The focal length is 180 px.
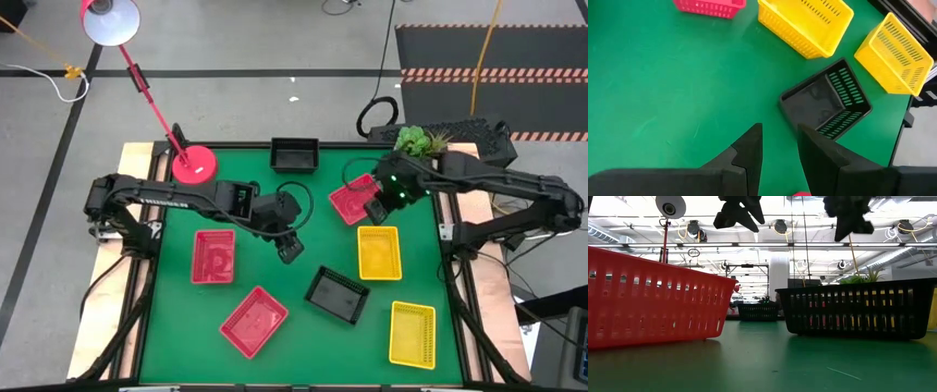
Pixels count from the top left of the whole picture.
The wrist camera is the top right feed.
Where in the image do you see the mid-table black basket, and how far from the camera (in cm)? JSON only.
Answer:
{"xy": [825, 103], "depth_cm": 36.0}

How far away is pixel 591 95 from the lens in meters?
0.244

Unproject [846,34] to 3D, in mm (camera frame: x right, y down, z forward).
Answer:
(189, -148, 403)

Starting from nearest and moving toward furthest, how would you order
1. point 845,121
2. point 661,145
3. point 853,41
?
point 661,145 < point 845,121 < point 853,41

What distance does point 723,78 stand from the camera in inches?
11.96

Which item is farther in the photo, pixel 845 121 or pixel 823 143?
pixel 845 121

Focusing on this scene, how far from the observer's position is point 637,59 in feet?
0.875

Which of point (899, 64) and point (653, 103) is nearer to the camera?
point (653, 103)

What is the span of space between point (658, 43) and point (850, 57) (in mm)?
382

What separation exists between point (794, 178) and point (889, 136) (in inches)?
9.98

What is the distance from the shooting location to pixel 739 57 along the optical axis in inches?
12.49

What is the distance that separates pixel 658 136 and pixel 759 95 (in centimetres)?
17.3

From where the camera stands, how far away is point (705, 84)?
0.964 feet

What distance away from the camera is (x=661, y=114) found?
0.268 m

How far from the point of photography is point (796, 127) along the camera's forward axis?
296mm

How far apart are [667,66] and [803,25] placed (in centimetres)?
26.8

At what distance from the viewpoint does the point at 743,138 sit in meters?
0.080

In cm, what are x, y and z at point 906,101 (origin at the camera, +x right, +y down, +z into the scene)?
(35.4, 0.5, 43.5)
